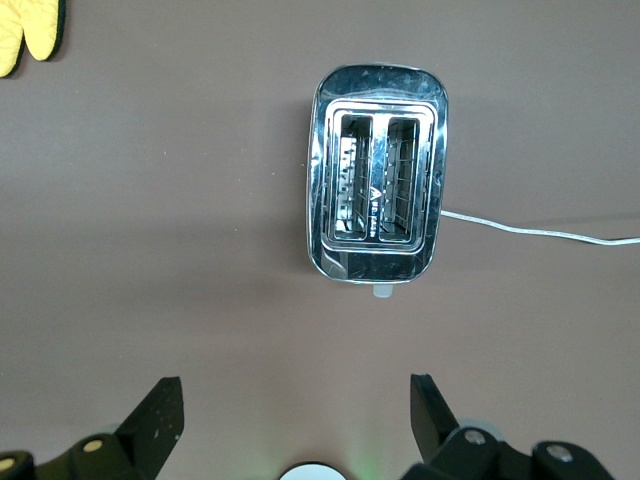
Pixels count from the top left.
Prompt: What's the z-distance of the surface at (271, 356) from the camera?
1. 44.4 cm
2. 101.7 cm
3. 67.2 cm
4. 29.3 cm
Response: 3. 67.2 cm

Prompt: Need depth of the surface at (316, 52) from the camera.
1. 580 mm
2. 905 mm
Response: 1. 580 mm

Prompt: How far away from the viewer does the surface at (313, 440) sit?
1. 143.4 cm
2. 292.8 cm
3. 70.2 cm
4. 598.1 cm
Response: 3. 70.2 cm

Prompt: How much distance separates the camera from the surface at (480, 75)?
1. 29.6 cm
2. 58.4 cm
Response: 2. 58.4 cm

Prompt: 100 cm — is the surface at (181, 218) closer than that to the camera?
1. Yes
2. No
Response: 1. Yes

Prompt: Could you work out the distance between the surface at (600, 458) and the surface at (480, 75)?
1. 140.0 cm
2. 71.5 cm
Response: 2. 71.5 cm

